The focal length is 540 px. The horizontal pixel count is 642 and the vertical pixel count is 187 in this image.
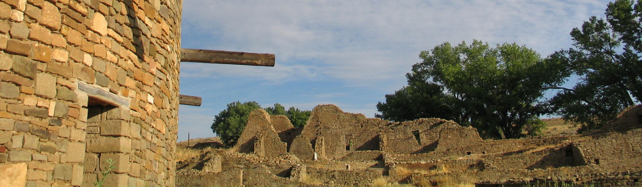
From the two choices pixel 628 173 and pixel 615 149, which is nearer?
pixel 628 173

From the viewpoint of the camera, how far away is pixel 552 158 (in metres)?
20.0

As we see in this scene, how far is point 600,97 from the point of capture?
2692 centimetres

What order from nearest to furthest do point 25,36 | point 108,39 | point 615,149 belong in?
point 25,36 → point 108,39 → point 615,149

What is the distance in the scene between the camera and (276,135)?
2805cm

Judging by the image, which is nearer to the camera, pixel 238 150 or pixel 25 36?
pixel 25 36

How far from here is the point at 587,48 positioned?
28328mm

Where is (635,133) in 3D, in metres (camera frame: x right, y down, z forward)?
(11.43, 1.45, 19.70)

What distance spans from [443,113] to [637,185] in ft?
74.2

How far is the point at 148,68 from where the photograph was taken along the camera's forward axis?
6328 mm

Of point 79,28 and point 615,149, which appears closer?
point 79,28

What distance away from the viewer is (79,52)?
5086 millimetres

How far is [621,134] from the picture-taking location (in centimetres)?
1981

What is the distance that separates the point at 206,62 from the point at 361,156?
17.3 meters

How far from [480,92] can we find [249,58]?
2582cm

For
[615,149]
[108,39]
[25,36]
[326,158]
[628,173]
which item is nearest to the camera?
[25,36]

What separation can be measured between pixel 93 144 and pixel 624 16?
2740 cm

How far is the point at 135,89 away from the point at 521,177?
14405mm

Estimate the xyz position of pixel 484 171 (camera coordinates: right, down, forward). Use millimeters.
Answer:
(5463, 2597, 18094)

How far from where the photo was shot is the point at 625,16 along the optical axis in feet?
87.0

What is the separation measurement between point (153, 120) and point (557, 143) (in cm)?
2020

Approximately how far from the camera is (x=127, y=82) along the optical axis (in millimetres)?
5824

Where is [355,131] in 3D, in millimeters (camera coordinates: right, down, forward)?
(1777, 1949, 27859)
